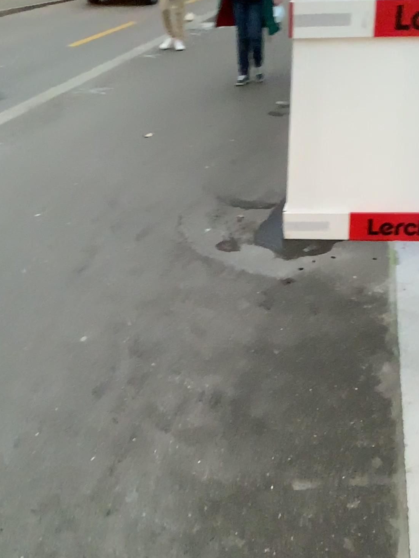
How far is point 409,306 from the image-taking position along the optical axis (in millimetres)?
2501

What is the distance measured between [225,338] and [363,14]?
1.49 m

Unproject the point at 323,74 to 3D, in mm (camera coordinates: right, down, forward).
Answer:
(514, -923, 2728)

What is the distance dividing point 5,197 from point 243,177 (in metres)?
1.56

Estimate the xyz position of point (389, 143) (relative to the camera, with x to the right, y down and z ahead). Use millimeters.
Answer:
(843, -637, 2825)

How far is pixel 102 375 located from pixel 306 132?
1.49 metres

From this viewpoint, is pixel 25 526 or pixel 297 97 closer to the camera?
pixel 25 526

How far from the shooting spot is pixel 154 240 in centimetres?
323

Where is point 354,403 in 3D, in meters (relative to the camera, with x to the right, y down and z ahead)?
(0.48, 0.42, 2.01)

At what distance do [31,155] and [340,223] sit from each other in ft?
8.88

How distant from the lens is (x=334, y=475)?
1741 mm

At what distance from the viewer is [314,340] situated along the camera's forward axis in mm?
2334

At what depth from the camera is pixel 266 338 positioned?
2378 millimetres

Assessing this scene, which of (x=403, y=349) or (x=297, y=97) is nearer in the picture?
(x=403, y=349)

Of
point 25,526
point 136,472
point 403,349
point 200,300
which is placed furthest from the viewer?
point 200,300

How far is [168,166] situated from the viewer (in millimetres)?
4274

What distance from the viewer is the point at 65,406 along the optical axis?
2.11 meters

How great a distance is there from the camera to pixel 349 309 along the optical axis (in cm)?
251

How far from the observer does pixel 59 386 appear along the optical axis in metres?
2.21

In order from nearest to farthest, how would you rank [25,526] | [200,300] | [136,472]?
[25,526], [136,472], [200,300]

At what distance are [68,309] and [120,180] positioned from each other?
1620 millimetres

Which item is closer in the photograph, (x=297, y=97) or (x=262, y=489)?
(x=262, y=489)

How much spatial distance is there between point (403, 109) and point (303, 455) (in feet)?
5.58
